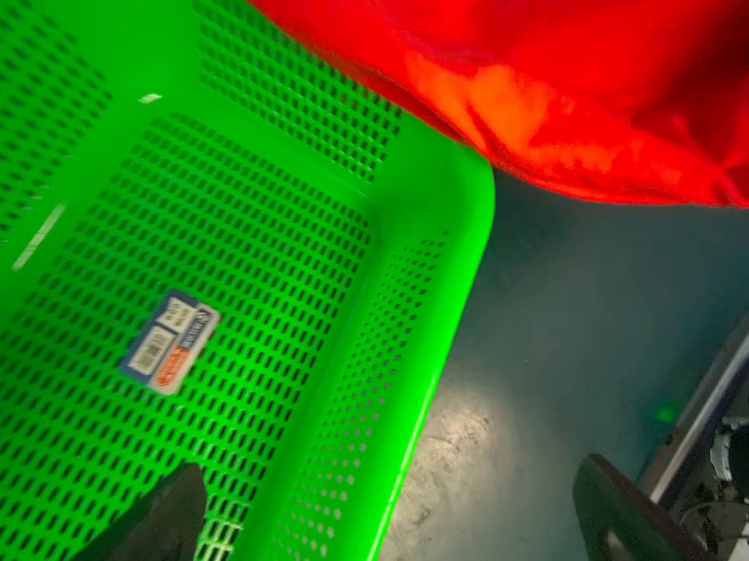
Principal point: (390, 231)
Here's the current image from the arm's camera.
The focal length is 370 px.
Estimate the offset from the camera to the small sticker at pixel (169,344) in m, expressed along x right, y down, z forward.
(-0.137, 0.059, 0.229)

